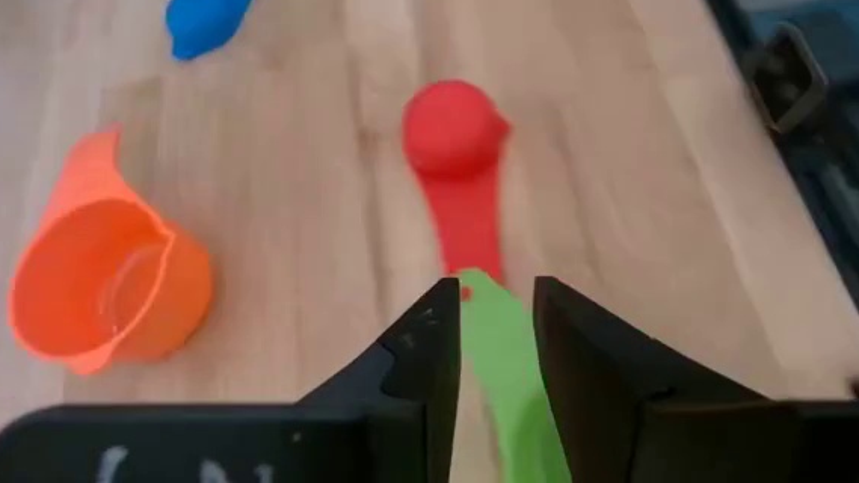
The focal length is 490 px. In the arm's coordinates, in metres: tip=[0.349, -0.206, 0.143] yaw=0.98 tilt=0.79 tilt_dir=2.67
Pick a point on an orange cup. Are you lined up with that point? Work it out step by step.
Orange cup: pixel (112, 276)
Going straight down, the gripper lands at: (512, 377)
Gap right in the image ≈ -0.228 m
Gap up in the image ≈ 0.059 m
Image right, in the arm's axes = (cos(yaw), sin(yaw)) = (cos(0.98), sin(0.98)) = (0.557, 0.830)
Image up, in the arm's axes = (-sin(yaw), cos(yaw)) = (-0.830, 0.557)
Move = gap right × image right + gap up × image up = -0.228 × (0.557, 0.830) + 0.059 × (-0.830, 0.557) = (-0.176, -0.156) m
Goal = tip + move = (0.349, -0.206) + (-0.176, -0.156) = (0.173, -0.362) m
Length of the move = √((-0.176)² + (-0.156)²) = 0.235 m
Lined up (within 0.02 m)? 0.235 ≥ 0.02, so no
